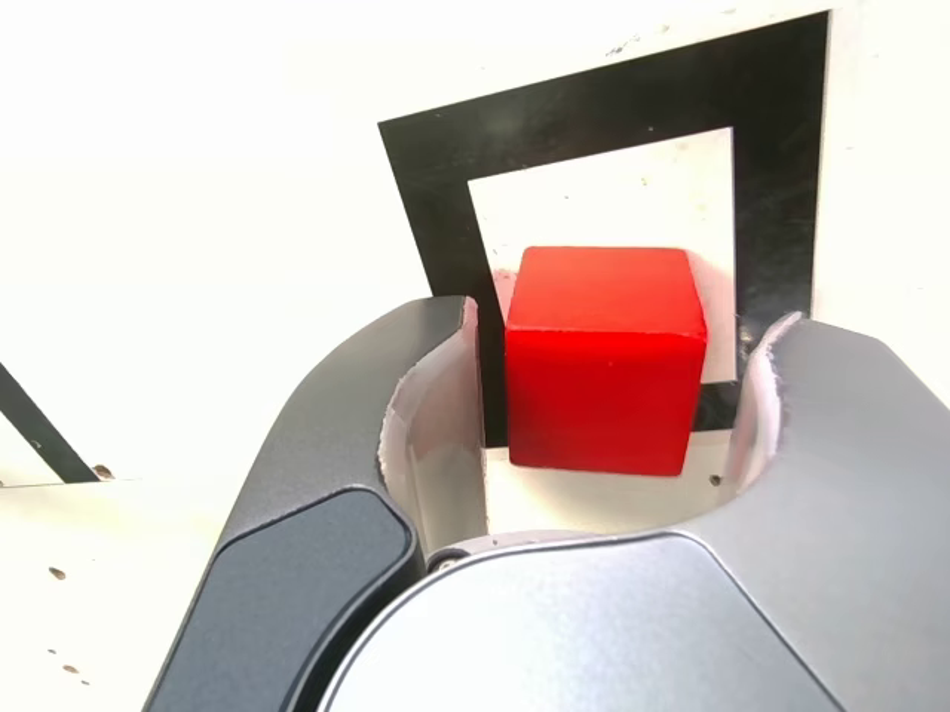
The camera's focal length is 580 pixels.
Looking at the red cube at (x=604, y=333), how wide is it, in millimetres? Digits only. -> 39
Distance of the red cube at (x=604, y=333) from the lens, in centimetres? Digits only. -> 11.6
